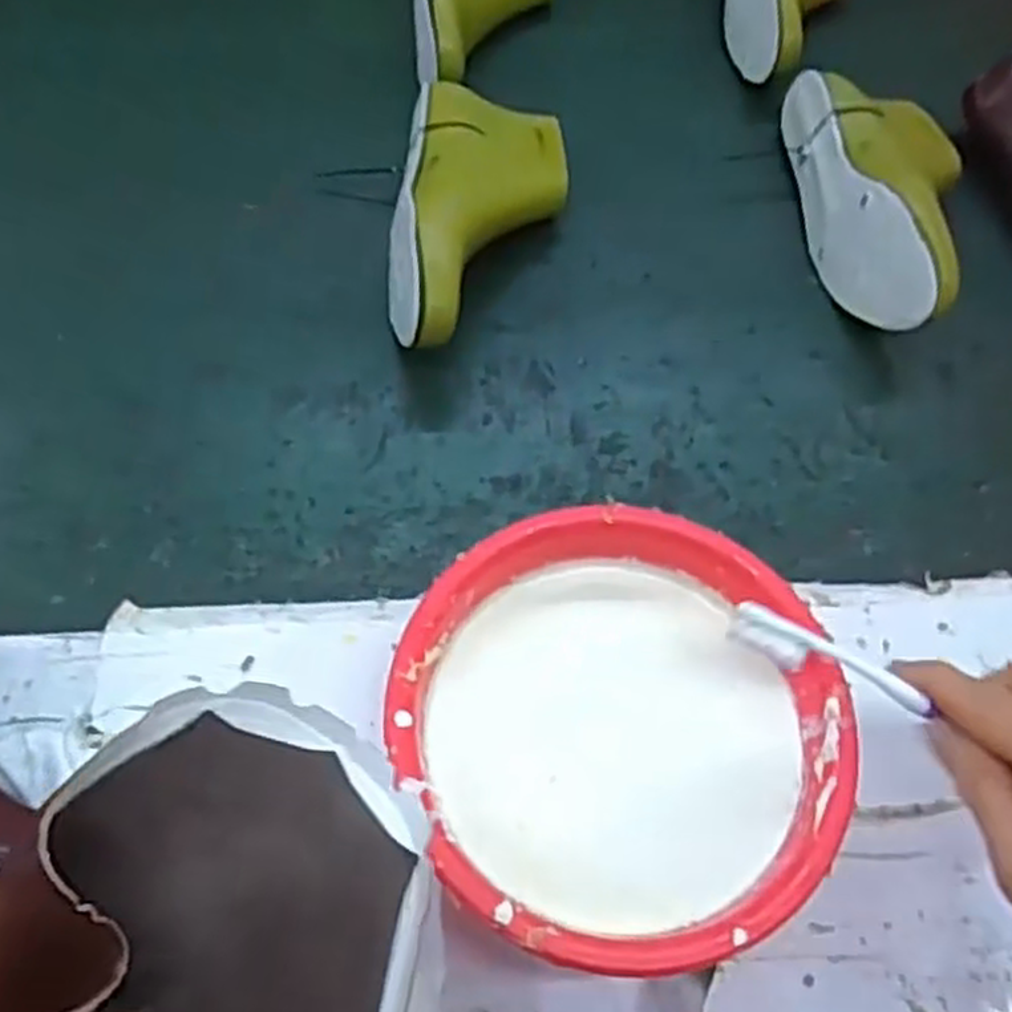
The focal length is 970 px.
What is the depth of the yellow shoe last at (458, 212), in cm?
64.6
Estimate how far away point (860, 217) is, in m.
0.64
